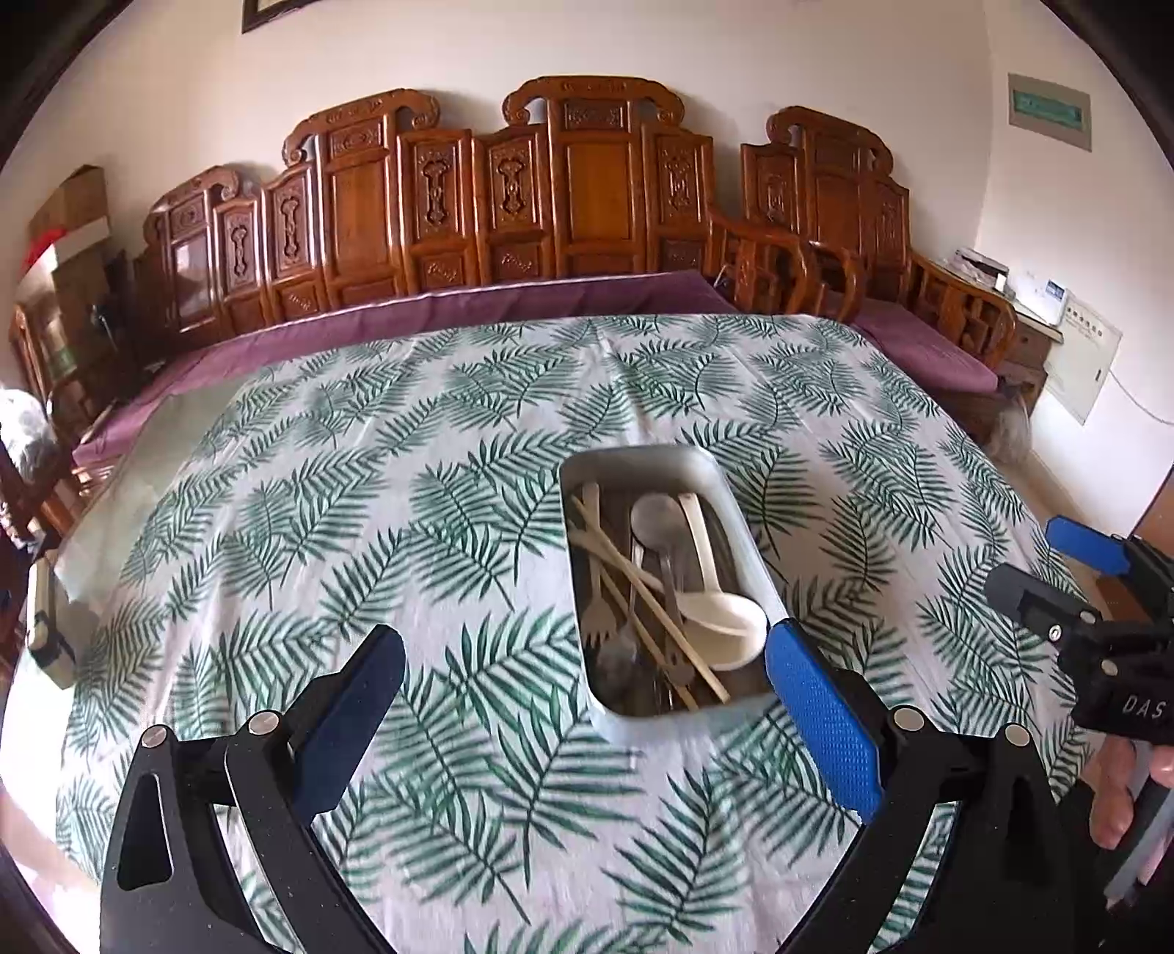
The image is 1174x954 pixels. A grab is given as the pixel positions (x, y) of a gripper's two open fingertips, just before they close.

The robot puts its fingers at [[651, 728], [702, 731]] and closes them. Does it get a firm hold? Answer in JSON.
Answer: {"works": false, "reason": "too_narrow"}

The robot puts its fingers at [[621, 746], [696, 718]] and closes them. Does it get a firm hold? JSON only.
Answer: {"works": false, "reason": "finger_hits_object"}

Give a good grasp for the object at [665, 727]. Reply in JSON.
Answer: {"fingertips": [[677, 706], [677, 754]]}

